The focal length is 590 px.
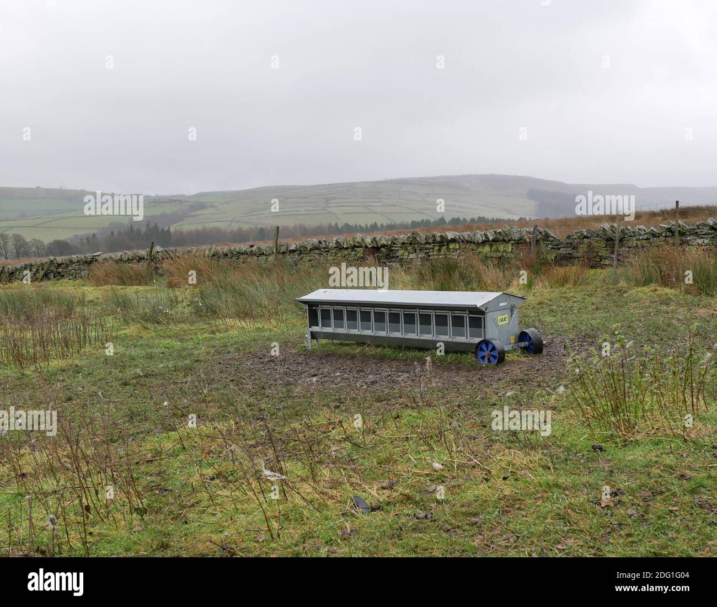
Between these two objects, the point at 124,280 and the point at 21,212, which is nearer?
the point at 124,280

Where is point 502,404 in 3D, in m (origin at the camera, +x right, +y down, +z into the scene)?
(1.26, 0.88, 5.14)

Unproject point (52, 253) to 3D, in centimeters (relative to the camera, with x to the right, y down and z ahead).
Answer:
(-1932, -315, 3716)

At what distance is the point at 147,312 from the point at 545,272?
8516mm

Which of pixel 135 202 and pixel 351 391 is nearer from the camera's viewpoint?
pixel 351 391

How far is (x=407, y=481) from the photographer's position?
3.74 metres

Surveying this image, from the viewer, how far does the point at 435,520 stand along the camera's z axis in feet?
10.6

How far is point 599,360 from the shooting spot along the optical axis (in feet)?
18.1

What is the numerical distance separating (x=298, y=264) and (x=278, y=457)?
1253 cm

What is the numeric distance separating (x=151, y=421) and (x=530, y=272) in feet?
31.5

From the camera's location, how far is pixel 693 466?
354 centimetres

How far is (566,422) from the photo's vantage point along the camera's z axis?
4.51 meters

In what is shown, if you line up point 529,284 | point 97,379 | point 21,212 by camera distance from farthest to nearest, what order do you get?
point 21,212, point 529,284, point 97,379

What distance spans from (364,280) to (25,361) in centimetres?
710

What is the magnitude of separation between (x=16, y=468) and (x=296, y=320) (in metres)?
6.81

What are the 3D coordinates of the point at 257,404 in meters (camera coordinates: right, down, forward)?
(-1.00, 1.00, 5.85)

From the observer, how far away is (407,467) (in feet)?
12.9

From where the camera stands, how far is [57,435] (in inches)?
195

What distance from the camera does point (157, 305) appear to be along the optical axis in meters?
12.1

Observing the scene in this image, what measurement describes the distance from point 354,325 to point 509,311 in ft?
7.48

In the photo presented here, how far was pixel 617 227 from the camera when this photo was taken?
43.9ft

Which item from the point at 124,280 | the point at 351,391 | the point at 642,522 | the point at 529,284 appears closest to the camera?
the point at 642,522

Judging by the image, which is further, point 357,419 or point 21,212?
point 21,212
